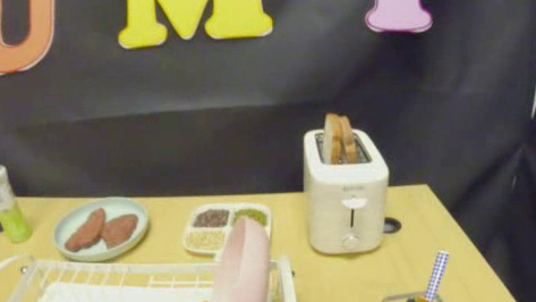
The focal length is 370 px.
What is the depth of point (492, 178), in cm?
100.9
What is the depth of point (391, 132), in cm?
91.8
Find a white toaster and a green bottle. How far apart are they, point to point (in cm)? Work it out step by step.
White toaster: at (342, 184), depth ≈ 55.8 cm
Green bottle: at (5, 193), depth ≈ 51.7 cm
Gap across the image ≈ 64.9 cm
Depth gap = 55.8 - 51.7 = 4.1 cm
Straight-line distance = sqrt(gap across the image^2 + depth gap^2) = sqrt(64.9^2 + 4.1^2) = 65.0 cm
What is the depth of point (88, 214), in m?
0.692
